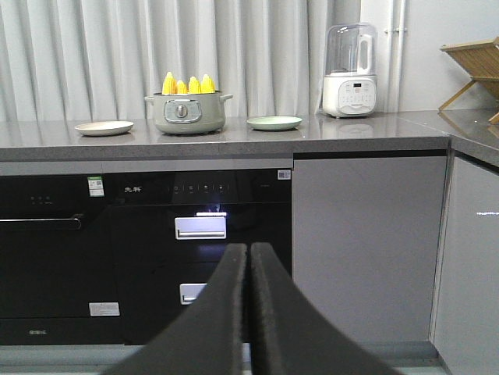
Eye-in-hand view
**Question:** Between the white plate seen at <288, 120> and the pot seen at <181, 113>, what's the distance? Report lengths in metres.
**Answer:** Around 0.420m.

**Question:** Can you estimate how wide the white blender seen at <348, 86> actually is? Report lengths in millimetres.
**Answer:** About 215mm across.

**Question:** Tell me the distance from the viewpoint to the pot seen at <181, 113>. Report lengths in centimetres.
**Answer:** It's 123.5cm away.

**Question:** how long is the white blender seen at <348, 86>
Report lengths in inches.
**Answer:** Roughly 14.5in at its longest.

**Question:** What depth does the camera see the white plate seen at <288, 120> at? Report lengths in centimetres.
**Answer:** About 144.5cm.

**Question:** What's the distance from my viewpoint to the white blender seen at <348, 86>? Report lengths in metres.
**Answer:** Maybe 1.531m.

